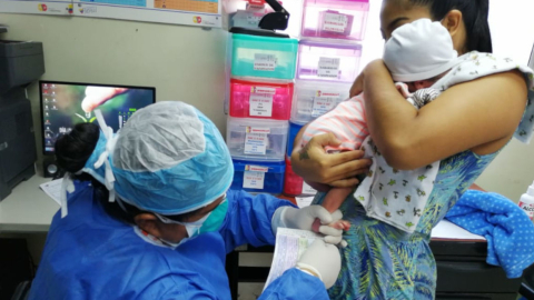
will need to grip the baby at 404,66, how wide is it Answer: 18.5 cm
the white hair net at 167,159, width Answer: 25.0 cm
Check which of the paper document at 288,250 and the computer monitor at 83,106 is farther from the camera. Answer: the computer monitor
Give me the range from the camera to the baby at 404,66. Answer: 77.0 cm
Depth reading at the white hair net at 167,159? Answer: 75.1 cm
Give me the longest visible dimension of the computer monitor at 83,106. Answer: 38.9 cm
